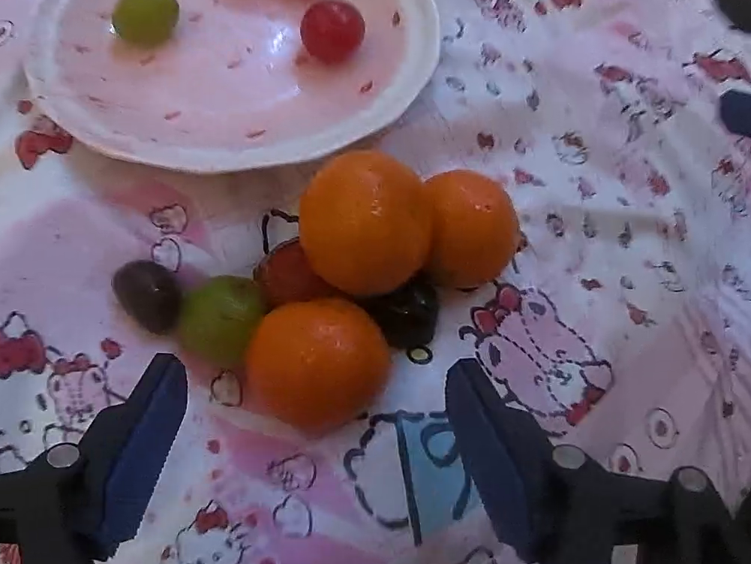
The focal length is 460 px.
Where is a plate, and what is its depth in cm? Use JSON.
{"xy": [229, 96], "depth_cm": 19.8}
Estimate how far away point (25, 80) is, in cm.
17.6
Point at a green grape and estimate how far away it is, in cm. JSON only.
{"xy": [146, 8], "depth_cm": 18.8}
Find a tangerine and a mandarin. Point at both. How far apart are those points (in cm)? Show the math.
Tangerine: pixel (363, 212), depth: about 12.8 cm
Mandarin: pixel (476, 225), depth: about 14.8 cm
Gap across the image: about 4.0 cm
Depth gap = 14.8 - 12.8 = 2.0 cm
Distance = sqrt(gap across the image^2 + depth gap^2) = sqrt(4.0^2 + 2.0^2) = 4.5 cm
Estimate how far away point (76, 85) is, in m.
0.18
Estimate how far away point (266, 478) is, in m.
0.13
